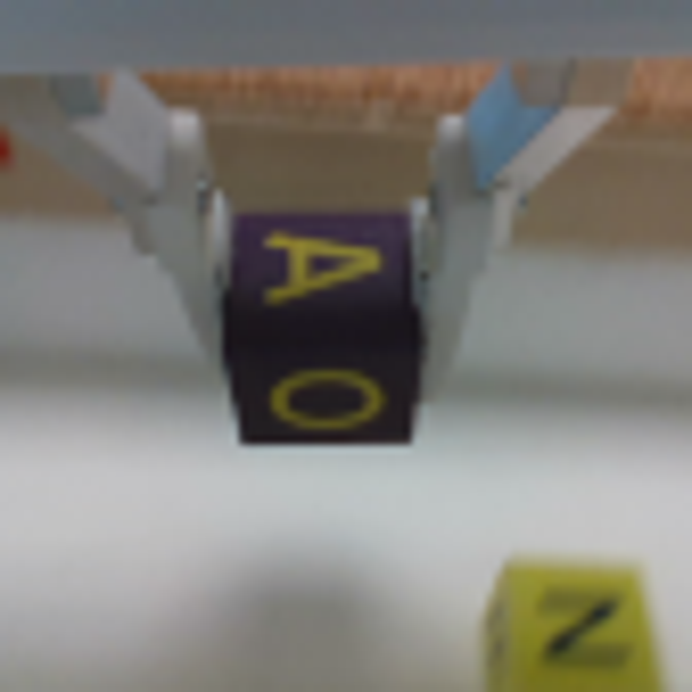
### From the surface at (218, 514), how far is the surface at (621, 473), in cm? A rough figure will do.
It's about 13cm.

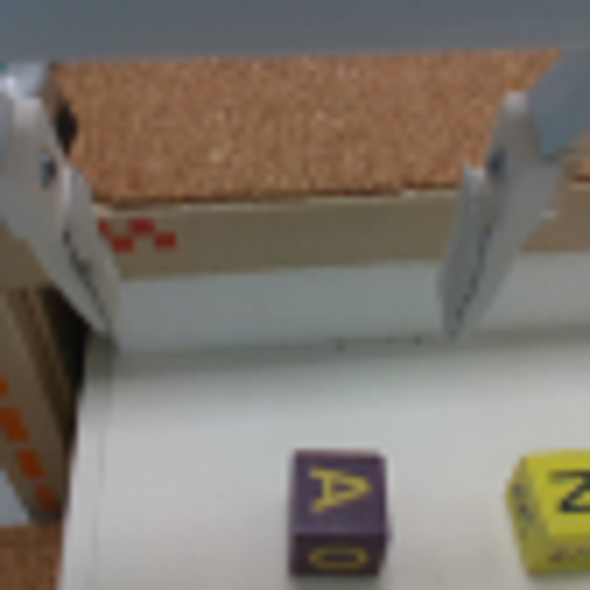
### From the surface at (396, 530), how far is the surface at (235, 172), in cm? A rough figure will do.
It's about 16cm.

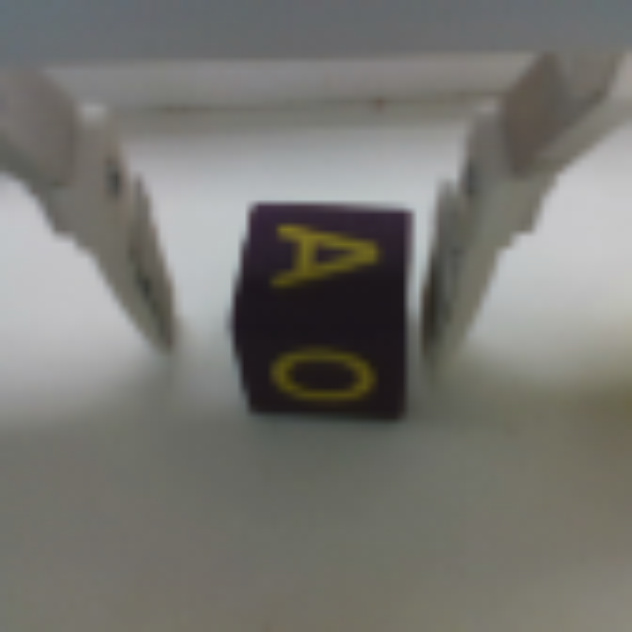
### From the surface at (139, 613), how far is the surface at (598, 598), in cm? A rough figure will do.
It's about 9cm.

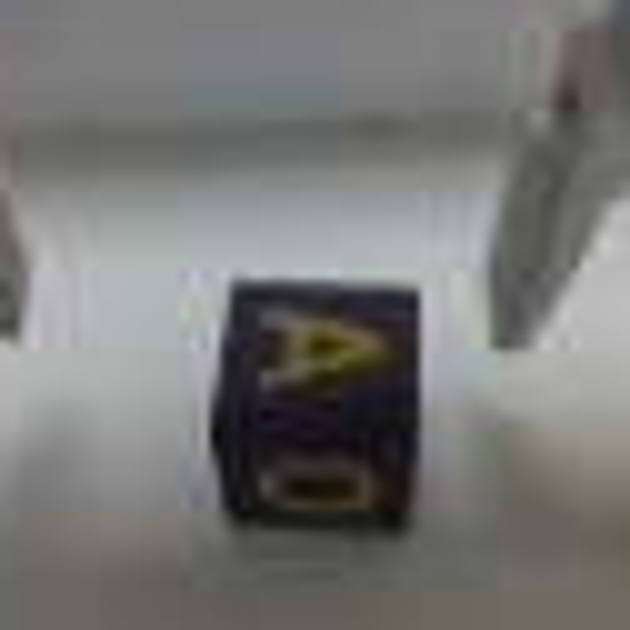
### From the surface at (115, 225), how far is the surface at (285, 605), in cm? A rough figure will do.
It's about 10cm.

